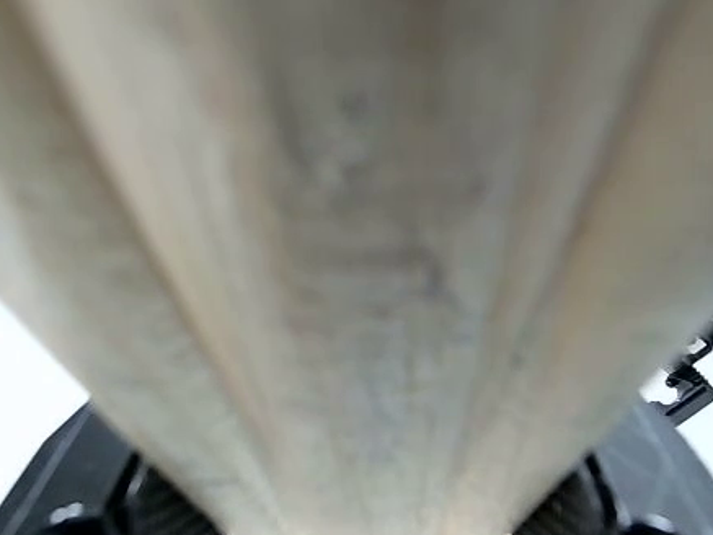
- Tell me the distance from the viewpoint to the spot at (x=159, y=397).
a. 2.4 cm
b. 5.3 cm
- b
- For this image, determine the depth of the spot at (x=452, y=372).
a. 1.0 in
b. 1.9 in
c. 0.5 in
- b
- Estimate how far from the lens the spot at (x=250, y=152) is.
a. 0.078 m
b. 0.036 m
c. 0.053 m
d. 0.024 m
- b
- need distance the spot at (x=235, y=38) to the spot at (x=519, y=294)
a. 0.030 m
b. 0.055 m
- a
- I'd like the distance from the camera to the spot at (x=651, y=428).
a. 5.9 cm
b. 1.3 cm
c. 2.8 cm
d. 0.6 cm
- a
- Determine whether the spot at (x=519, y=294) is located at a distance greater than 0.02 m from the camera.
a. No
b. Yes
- b
